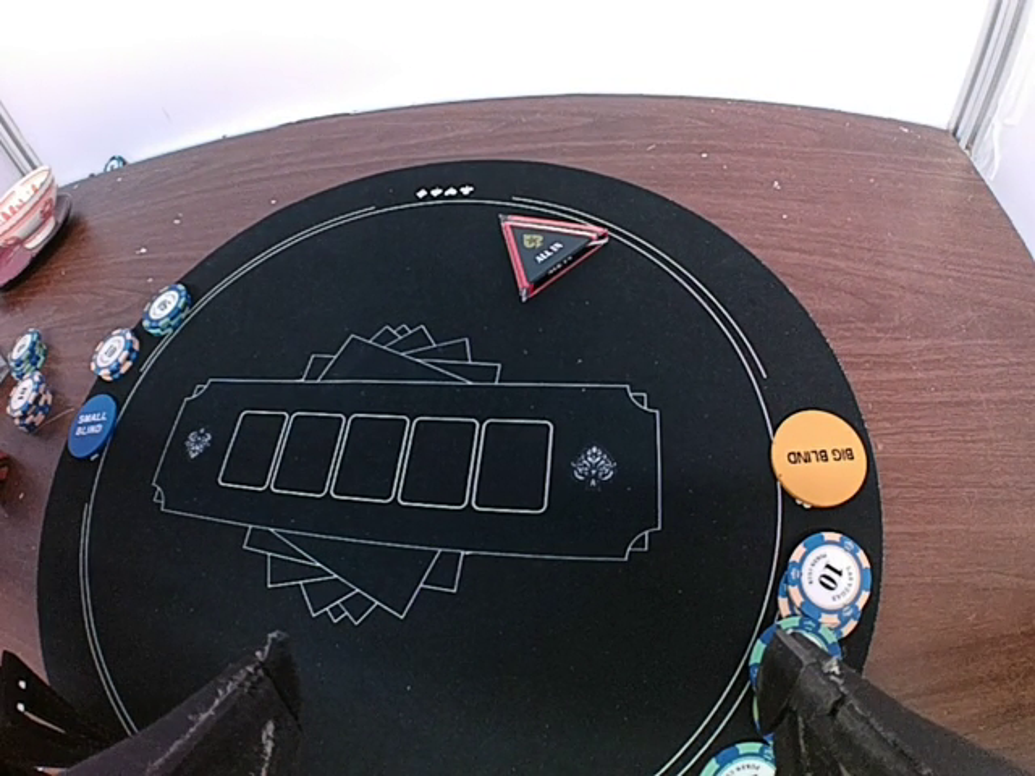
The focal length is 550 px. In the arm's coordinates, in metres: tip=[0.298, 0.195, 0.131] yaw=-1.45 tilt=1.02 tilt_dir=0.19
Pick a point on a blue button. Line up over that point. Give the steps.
Blue button: pixel (91, 429)
Going straight down, the gripper lands at: (571, 698)
Error right in the image ≈ -0.307 m
Error up in the image ≈ 0.134 m
Image right, in the arm's axes = (cos(yaw), sin(yaw)) = (cos(-1.45), sin(-1.45)) = (0.121, -0.993)
Image up, in the arm's axes = (-sin(yaw), cos(yaw)) = (0.993, 0.121)
Move = error right × image right + error up × image up = -0.307 × (0.121, -0.993) + 0.134 × (0.993, 0.121) = (0.096, 0.321) m
Goal = tip + move = (0.298, 0.195) + (0.096, 0.321) = (0.394, 0.516) m
Length of the move = √(0.096² + 0.321²) = 0.335 m
Lined up before moving (within 0.02 m)? 0.335 ≥ 0.02, so no
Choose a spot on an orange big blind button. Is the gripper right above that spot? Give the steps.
Orange big blind button: pixel (817, 453)
Going straight down, the gripper lands at: (571, 698)
Error right in the image ≈ 0.119 m
Error up in the image ≈ 0.096 m
Image right, in the arm's axes = (cos(yaw), sin(yaw)) = (cos(-1.45), sin(-1.45)) = (0.121, -0.993)
Image up, in the arm's axes = (-sin(yaw), cos(yaw)) = (0.993, 0.121)
Move = error right × image right + error up × image up = 0.119 × (0.121, -0.993) + 0.096 × (0.993, 0.121) = (0.110, -0.107) m
Goal = tip + move = (0.298, 0.195) + (0.110, -0.107) = (0.408, 0.088) m
Length of the move = √(0.110² + (-0.107)²) = 0.153 m
Lined up (within 0.02 m)? 0.153 ≥ 0.02, so no
